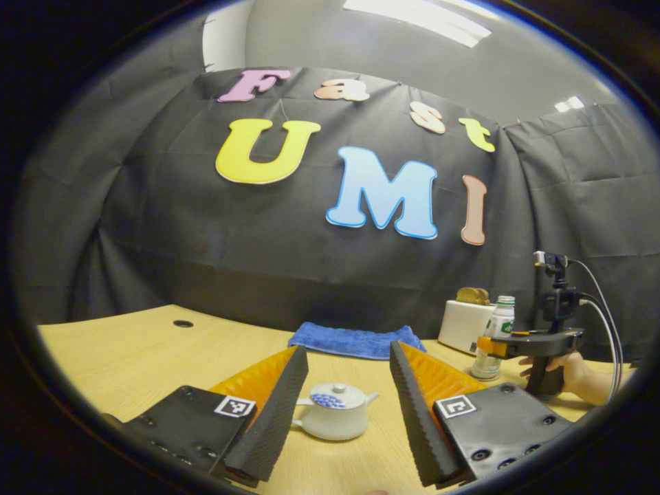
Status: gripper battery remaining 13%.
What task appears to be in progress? Hand-held grippers appear to be handling tabletop items, with one positioned around a teapot and the other at a bottle.
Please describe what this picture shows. A fisheye view shows a two-jawed gripper in front of a small white teapot on a wooden table, with a blue towel, a toaster, a bottle and another hand-held gripper beyond it, and colourful letters on a black backdrop.
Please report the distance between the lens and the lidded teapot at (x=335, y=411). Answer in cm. 16.9
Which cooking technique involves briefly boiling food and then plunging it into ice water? Blanching.
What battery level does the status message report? The status message reports a battery level of 13%.
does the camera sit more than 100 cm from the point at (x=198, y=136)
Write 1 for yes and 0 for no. 0
